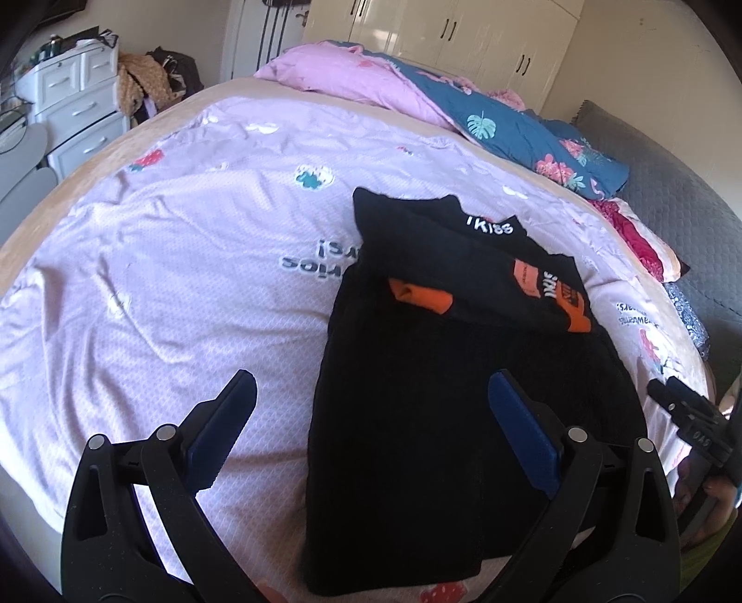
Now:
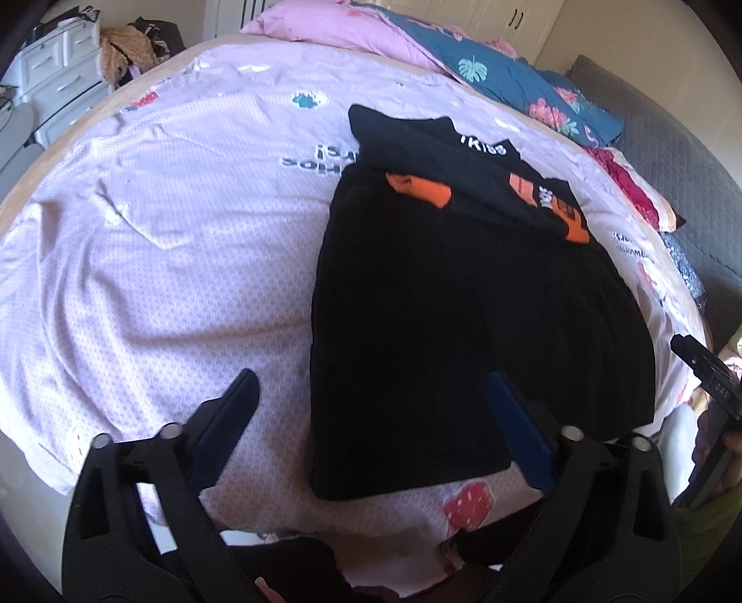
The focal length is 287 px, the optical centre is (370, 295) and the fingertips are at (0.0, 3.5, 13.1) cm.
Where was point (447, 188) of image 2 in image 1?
[448, 295]
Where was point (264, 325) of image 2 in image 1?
[263, 453]
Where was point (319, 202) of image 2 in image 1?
[318, 316]
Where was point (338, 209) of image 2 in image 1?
[336, 333]
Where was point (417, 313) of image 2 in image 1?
[407, 444]
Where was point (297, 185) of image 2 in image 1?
[296, 295]
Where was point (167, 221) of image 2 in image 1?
[168, 327]
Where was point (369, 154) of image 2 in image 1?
[371, 255]
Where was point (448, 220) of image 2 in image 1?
[447, 330]
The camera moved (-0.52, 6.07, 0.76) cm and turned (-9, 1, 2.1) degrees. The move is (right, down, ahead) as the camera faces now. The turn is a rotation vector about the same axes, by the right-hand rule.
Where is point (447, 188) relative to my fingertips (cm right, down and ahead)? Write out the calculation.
Match in image 1: (448, 295)
Lens distortion: too large to triangulate
Depth ~ 26.3 cm
Right of the camera ~ 7.6 cm
Down from the camera ~ -10.7 cm
From the fingertips = (right, down, depth) - fingertips = (7.6, -10.7, 26.3) - (0.0, 3.5, 13.1) = (7.6, -14.2, 13.2) cm
Between the fingers? no
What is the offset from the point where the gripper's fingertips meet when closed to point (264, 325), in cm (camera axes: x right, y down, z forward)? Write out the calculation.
Match in image 1: (263, 453)
Lens distortion: too large to triangulate
Depth ~ 15.6 cm
Right of the camera ~ -6.1 cm
Down from the camera ~ 1.7 cm
From the fingertips = (right, down, depth) - fingertips = (-6.1, 1.7, 15.6) - (0.0, 3.5, 13.1) = (-6.1, -1.8, 2.5) cm
Between the fingers? no
